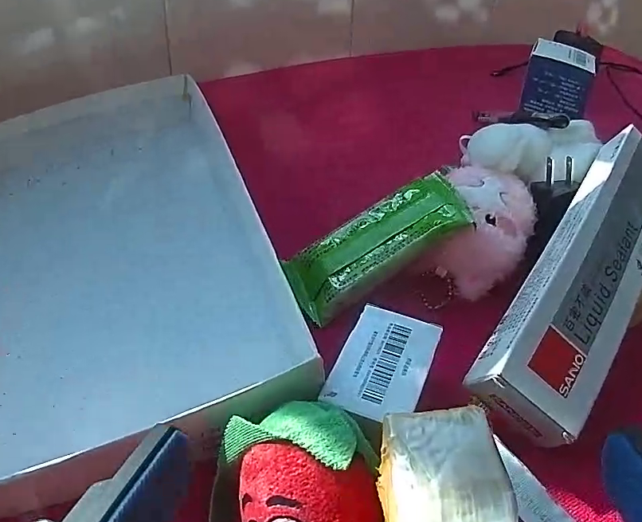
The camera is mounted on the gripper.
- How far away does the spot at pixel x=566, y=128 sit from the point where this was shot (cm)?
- Its depth is about 25.9cm.
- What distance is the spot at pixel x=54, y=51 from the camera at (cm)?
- 38.4cm from the camera.
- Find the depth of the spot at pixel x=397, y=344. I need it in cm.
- Looks like 18.0cm.
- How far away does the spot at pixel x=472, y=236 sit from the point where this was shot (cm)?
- Roughly 22.0cm from the viewpoint.
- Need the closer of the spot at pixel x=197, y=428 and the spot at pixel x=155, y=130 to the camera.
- That's the spot at pixel x=197, y=428.
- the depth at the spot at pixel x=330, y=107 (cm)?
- It's 41.0cm away.
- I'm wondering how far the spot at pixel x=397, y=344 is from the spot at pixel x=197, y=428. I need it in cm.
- The distance is about 7.9cm.
